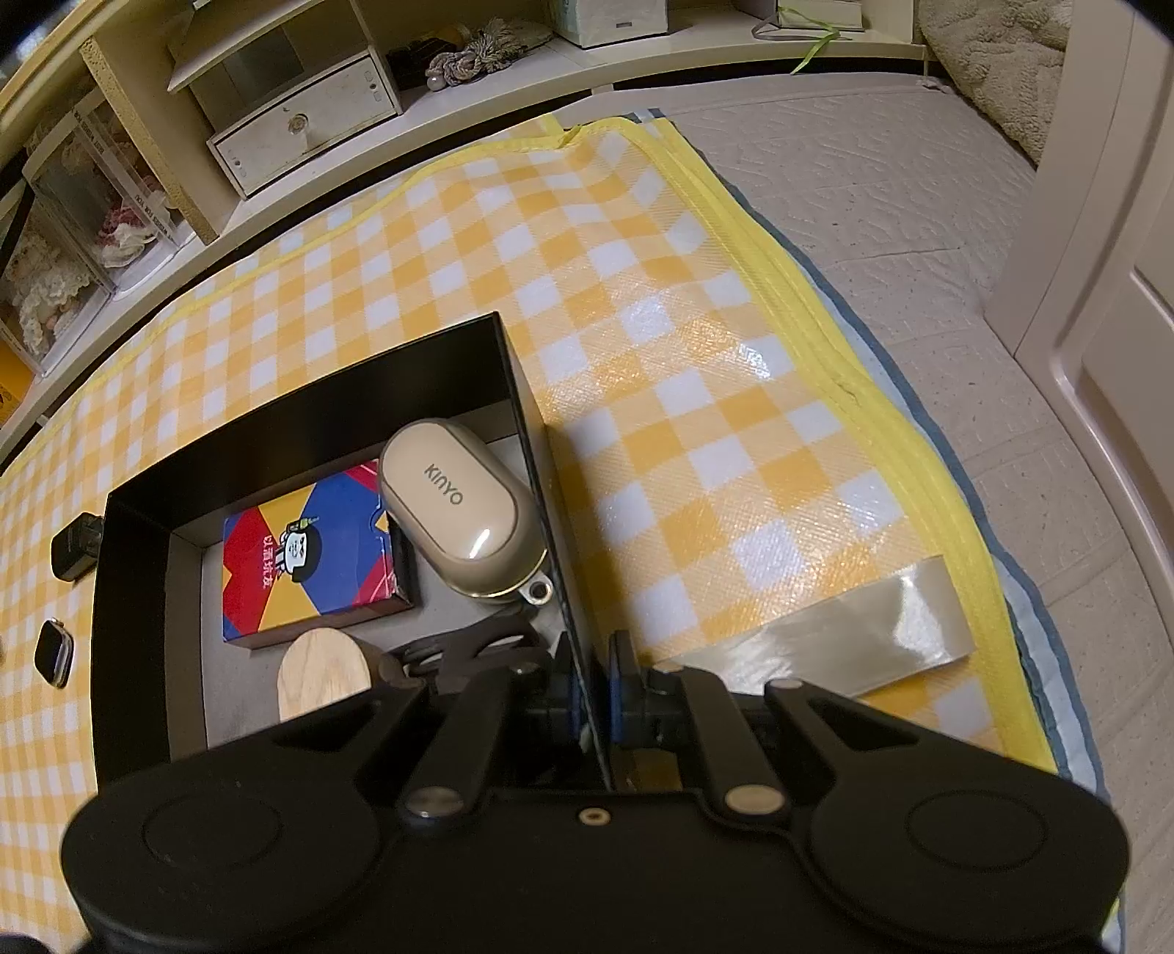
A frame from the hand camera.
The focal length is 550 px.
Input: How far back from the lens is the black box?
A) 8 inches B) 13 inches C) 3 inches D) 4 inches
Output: A
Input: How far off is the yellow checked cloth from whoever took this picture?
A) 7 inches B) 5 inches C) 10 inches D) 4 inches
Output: A
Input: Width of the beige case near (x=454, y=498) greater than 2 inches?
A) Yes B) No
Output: B
